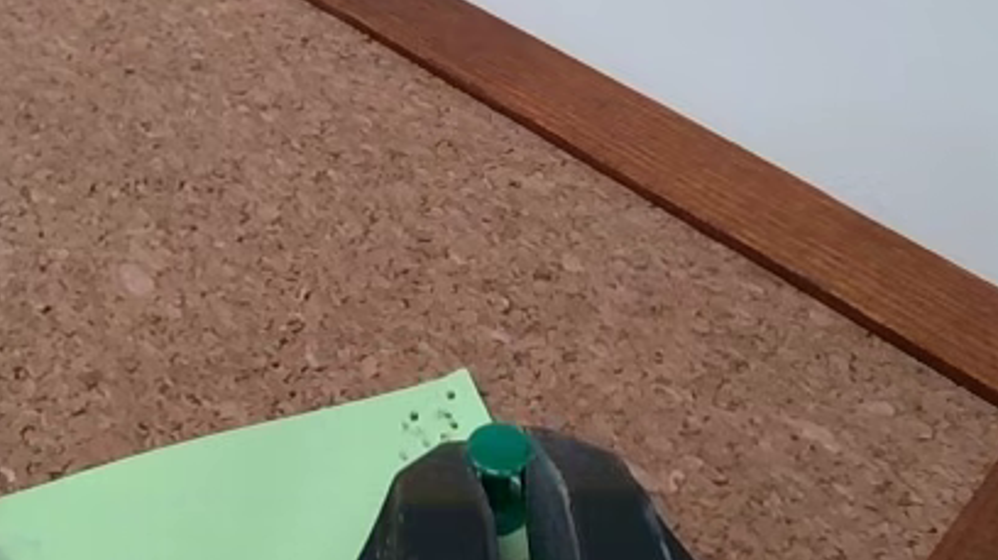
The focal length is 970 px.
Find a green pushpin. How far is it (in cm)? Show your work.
Pixel: (497, 451)
Endpoints: (500, 424), (500, 534)
Apparent span = 534 − 424 = 110 px
Physical span ≈ 1.1 cm
Distance from the camera = focal length × physical span / apparent span = 970 × 1.1 / 110 = 9.7 cm
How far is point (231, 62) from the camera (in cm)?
15.8
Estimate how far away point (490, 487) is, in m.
0.10
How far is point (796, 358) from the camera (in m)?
0.12
